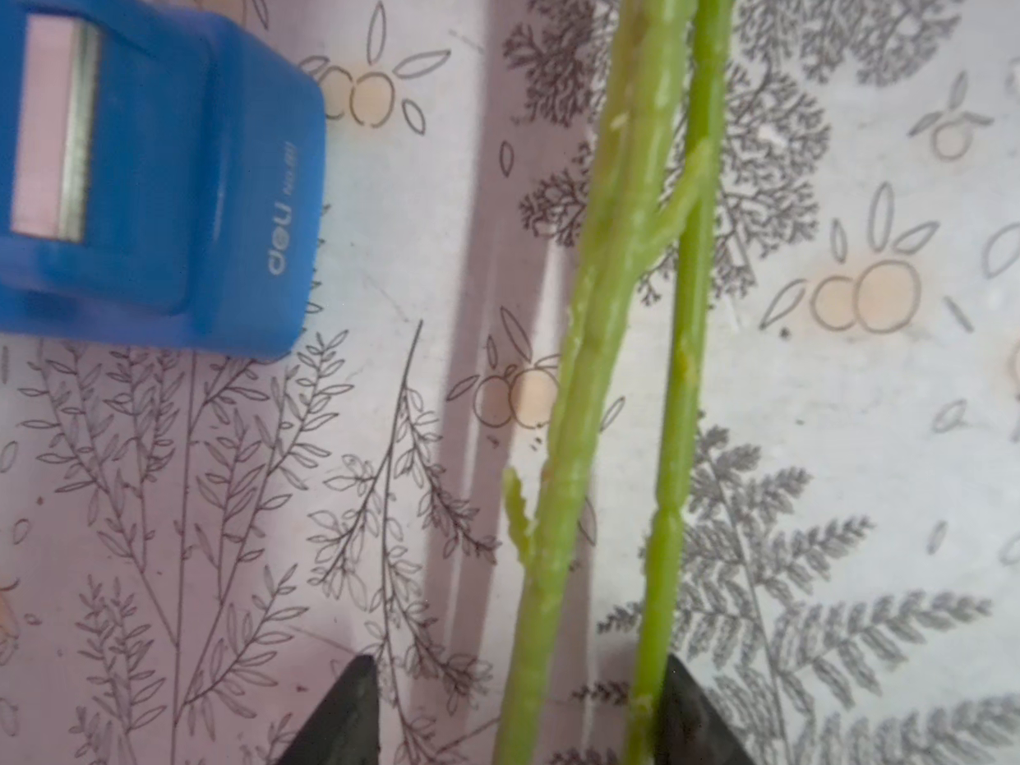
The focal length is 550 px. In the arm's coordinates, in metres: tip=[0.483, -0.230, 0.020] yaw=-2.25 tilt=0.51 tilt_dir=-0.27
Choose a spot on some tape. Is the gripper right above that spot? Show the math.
Tape: at (163, 150)
Spot straight below the gripper: (525, 666)
Error right in the picture ≈ -0.045 m
Error up in the picture ≈ 0.078 m
Picture right, in the arm's axes = (cos(yaw), sin(yaw)) = (cos(-2.25), sin(-2.25)) = (-0.628, -0.778)
Picture up, in the arm's axes = (-sin(yaw), cos(yaw)) = (0.778, -0.628)
Move = error right · picture right + error up · picture up = -0.045 · (-0.628, -0.778) + 0.078 · (0.778, -0.628) = (0.089, -0.014) m
Target = tip + move = (0.483, -0.230) + (0.089, -0.014) = (0.572, -0.244) m
Distance to move = √(0.089² + (-0.014)²) = 0.090 m
Lined up (within 0.02 m)? 0.090 ≥ 0.02, so no
